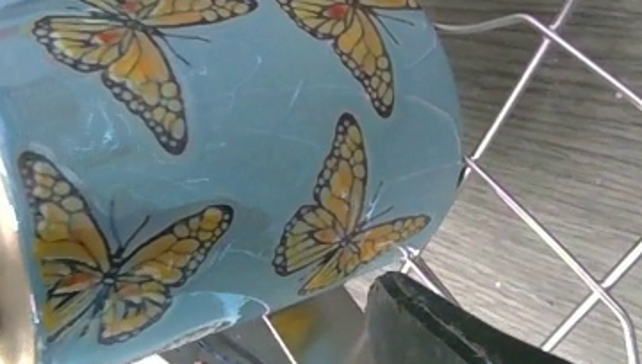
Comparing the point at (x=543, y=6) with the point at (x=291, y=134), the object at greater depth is the point at (x=543, y=6).
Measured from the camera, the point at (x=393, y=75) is 17 cm away.
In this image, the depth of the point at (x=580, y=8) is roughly 22 cm.
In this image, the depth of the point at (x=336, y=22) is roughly 17 cm.
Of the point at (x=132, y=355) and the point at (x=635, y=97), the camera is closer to the point at (x=132, y=355).
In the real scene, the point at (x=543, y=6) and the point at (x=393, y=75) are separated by 7 cm, point to point.
